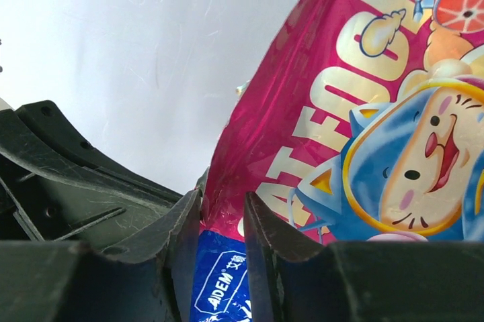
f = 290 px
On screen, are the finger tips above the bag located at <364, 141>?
no
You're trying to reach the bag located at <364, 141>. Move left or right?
right
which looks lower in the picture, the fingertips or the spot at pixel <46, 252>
the spot at pixel <46, 252>
